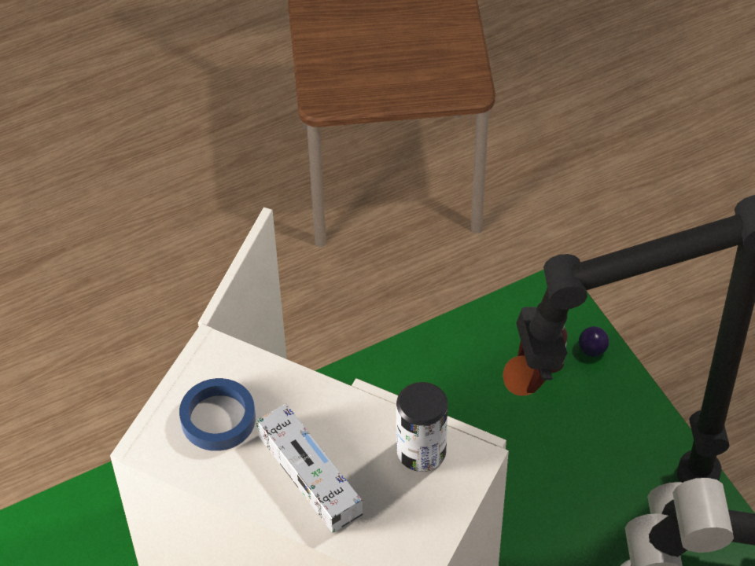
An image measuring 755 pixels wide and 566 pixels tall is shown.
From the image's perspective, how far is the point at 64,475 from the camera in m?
3.852

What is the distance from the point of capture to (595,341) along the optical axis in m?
3.239

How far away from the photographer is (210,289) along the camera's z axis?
4154 millimetres

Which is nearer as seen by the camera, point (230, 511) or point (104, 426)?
point (230, 511)

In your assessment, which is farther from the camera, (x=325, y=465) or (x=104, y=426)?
(x=104, y=426)

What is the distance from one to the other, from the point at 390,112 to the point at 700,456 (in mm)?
1198

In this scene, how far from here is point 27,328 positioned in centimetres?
409.3

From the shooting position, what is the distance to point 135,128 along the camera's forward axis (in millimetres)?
4466

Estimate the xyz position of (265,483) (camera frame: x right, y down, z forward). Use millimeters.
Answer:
(-148, 264, 2312)

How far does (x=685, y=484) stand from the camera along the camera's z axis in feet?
9.109

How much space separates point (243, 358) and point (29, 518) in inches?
33.18

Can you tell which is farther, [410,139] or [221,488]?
[410,139]

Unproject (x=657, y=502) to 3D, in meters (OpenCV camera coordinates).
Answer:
(0.469, 0.367, 2.931)

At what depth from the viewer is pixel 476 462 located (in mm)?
2326

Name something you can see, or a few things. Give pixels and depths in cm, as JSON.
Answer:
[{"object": "ball", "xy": [594, 341], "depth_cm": 323.9}]

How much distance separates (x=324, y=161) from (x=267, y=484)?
215.7 cm

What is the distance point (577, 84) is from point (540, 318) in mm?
1958

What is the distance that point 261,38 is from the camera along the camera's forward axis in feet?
15.265
